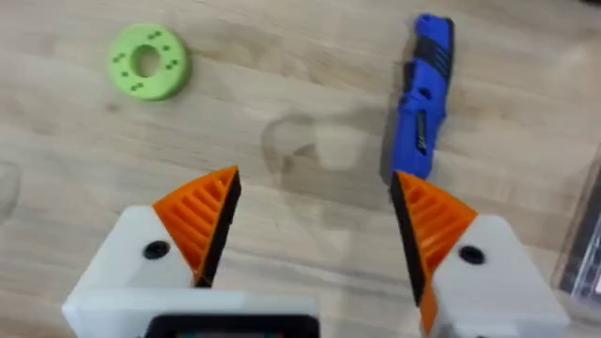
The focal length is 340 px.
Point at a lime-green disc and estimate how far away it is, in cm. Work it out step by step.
Location: (155, 87)
Opposite edges: (108, 62), (189, 62)
Apparent size = 189 - 108 = 81 px
Physical size ~ 9.4 cm
Distance from the camera = focal length * physical size / apparent size = 340 * 9.4 / 81 = 39.5 cm
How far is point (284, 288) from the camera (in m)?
0.437
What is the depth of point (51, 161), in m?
0.432
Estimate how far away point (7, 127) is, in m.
0.431
